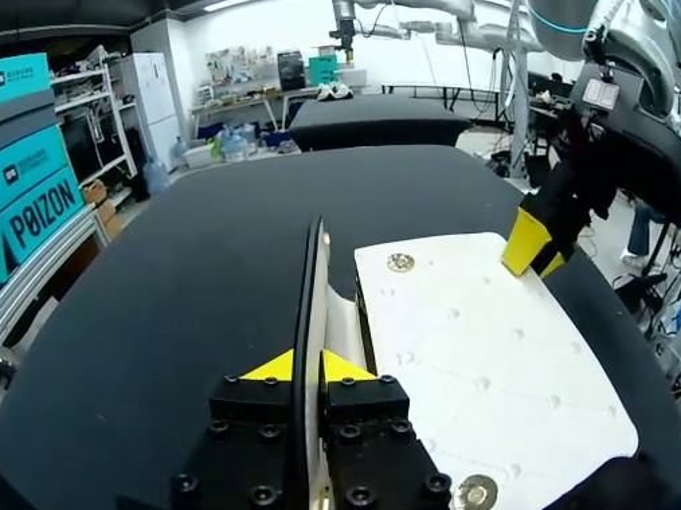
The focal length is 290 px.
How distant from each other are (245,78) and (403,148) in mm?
4849

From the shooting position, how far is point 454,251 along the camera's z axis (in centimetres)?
20.6

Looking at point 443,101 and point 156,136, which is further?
point 443,101

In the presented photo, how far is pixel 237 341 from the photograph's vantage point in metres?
0.21

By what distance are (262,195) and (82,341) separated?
1.150 feet

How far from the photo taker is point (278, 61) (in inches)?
147.30

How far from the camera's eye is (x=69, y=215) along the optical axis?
568 mm

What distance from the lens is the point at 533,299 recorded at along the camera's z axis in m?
0.16

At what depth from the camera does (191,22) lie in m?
3.31

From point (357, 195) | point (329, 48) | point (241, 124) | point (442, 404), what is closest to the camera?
point (442, 404)

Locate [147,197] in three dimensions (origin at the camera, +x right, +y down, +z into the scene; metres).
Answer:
(-2.452, -0.739, 2.976)

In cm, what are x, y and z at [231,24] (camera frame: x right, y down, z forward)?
(-177.5, -408.3, 350.4)

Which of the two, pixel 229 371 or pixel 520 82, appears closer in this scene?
pixel 229 371

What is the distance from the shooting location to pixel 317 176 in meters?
0.50

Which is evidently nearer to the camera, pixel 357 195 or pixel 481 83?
pixel 357 195

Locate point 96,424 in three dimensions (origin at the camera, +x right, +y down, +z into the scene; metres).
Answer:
(-0.188, 0.138, 0.130)

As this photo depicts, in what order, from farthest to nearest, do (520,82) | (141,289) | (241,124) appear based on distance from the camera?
(241,124) → (520,82) → (141,289)

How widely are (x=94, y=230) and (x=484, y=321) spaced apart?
1015 millimetres

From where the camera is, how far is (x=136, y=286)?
274mm

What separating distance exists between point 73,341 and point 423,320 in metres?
0.34

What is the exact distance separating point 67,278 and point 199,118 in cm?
446.5

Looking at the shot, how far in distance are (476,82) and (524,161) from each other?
11.354 feet

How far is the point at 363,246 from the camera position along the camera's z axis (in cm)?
30.8
